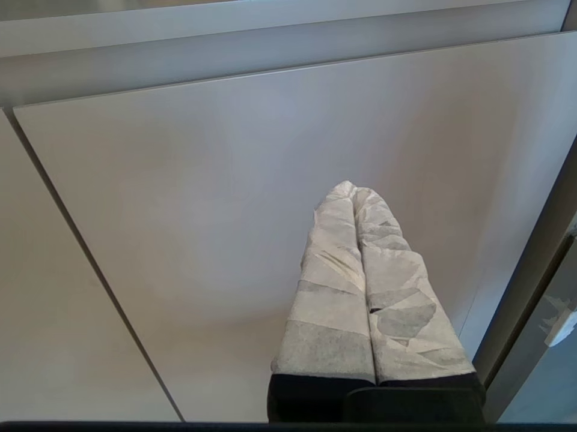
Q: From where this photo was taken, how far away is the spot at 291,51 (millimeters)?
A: Roughly 265 millimeters.
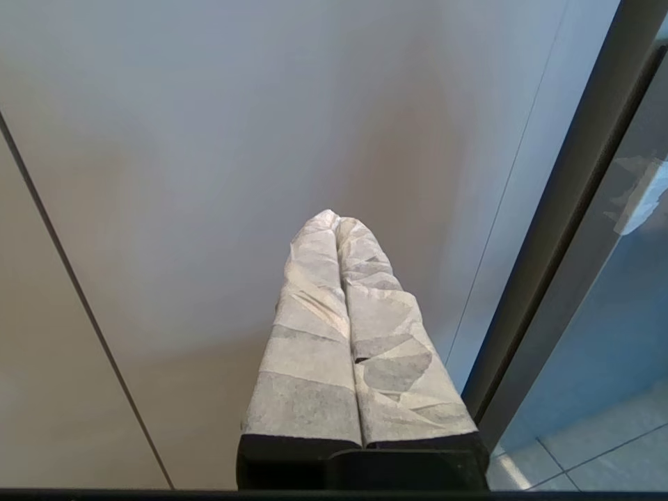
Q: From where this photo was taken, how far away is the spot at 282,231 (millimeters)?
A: Roughly 430 millimeters.
